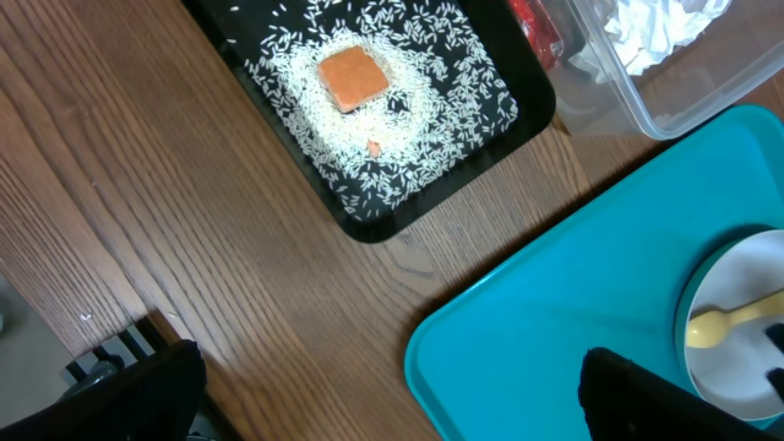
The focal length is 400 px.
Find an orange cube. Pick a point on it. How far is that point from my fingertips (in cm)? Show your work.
Where the fingertips would meet: at (389, 362), depth ~ 9.5 cm
Orange cube: at (349, 71), depth ~ 28.1 cm
Ahead = object depth - fingertip depth = 28.1 - 9.5 = 18.6 cm
Right of the fingertips ~ -3.0 cm
Down from the fingertips ~ -14.0 cm
Total distance = sqrt(ahead**2 + right**2 + down**2) = sqrt(18.6**2 + (-3.0)**2 + (-14.0)**2) = 23.5 cm
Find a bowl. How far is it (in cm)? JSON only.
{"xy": [739, 276], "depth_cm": 38.1}
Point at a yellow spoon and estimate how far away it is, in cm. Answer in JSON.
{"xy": [708, 328], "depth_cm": 37.7}
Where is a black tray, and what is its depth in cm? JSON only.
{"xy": [496, 28], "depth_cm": 30.1}
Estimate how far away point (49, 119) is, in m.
0.274
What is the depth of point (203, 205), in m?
0.298
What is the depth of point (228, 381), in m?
0.314
